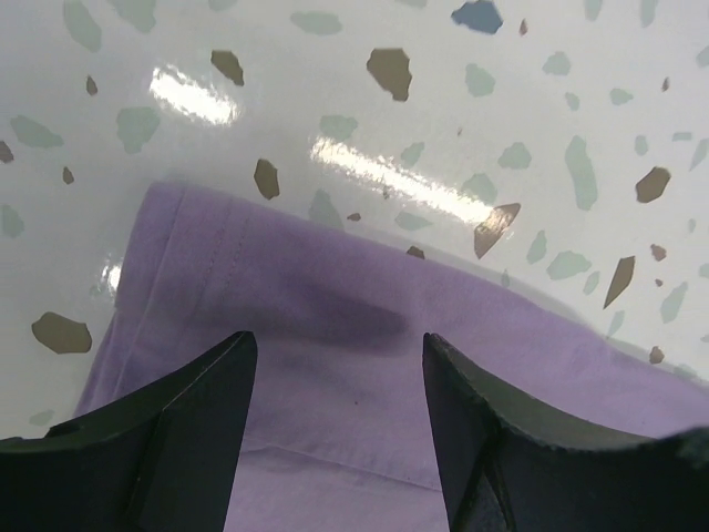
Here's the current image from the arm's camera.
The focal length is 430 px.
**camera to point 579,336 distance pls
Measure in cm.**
That's 19.9cm.

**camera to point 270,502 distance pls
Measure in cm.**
That's 18.5cm.

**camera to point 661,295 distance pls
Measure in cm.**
That's 21.0cm.

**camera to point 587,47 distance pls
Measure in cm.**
That's 16.8cm.

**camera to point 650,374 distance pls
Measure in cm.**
That's 21.6cm.

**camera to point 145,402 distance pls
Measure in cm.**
That's 8.6cm.

